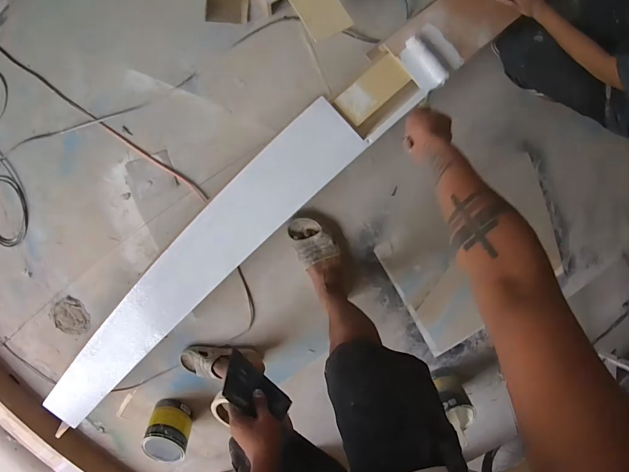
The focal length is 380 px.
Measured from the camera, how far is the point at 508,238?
35.4cm

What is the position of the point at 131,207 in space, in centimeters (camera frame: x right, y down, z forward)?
(-52.7, -8.7, 99.8)

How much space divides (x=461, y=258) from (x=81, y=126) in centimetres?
105.4

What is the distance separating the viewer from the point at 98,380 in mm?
927

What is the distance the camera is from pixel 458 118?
3.269ft

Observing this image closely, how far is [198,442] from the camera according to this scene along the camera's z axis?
1359 mm

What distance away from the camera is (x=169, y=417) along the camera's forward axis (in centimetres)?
112.1

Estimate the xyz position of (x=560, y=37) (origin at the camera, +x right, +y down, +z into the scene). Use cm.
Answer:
(58.2, -48.0, 66.1)

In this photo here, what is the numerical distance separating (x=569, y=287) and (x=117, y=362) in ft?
5.207

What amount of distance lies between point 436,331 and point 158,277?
90.3 cm

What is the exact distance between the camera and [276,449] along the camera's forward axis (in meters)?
0.512

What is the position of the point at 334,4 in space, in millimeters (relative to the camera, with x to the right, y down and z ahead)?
(50, -542, 762)

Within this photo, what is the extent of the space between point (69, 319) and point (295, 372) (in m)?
0.819

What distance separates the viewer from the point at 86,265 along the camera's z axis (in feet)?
3.460

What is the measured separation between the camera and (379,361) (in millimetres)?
627

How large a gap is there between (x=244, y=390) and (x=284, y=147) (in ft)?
1.590

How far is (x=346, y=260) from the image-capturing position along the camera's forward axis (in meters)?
1.097

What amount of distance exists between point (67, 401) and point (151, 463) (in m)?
0.653
